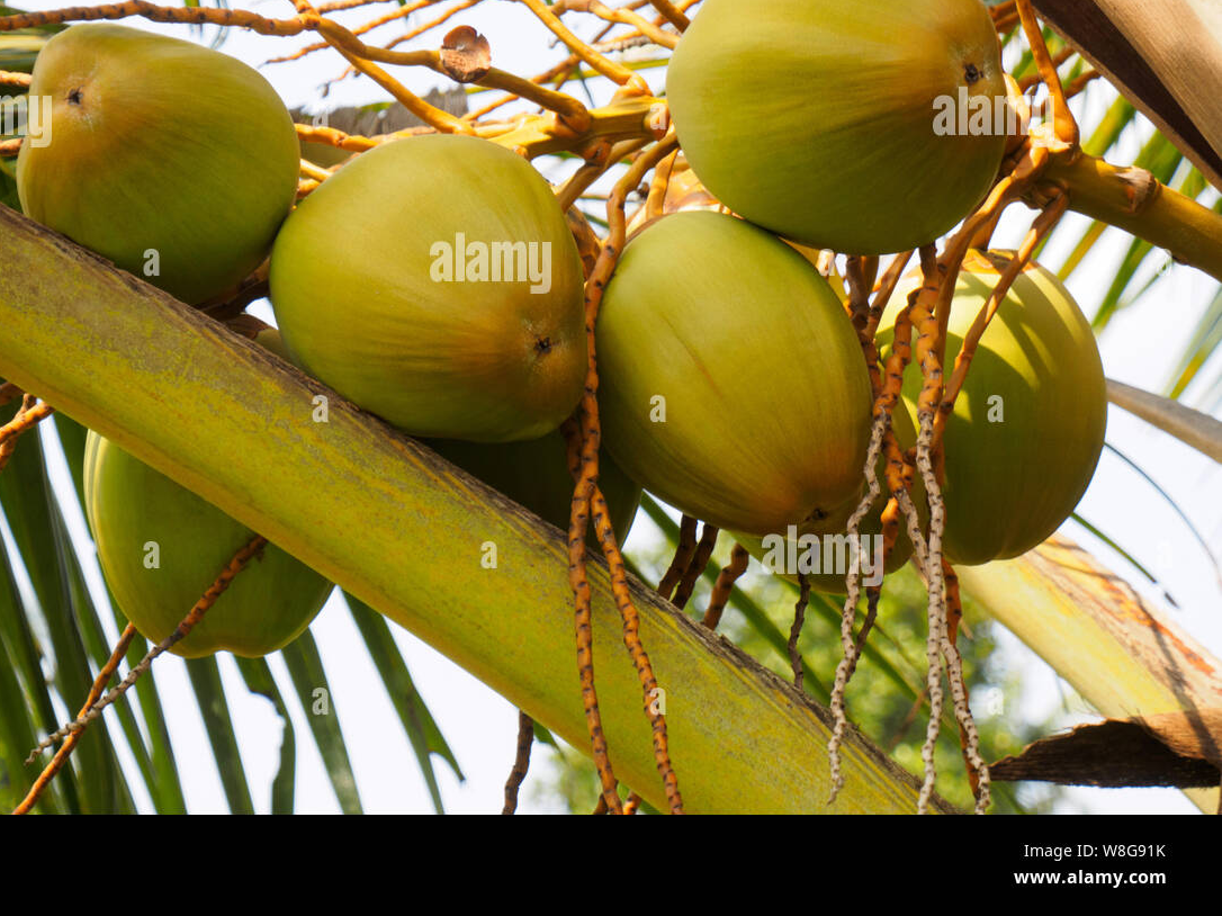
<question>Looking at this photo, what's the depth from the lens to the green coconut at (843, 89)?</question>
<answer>Approx. 111.5 cm.</answer>
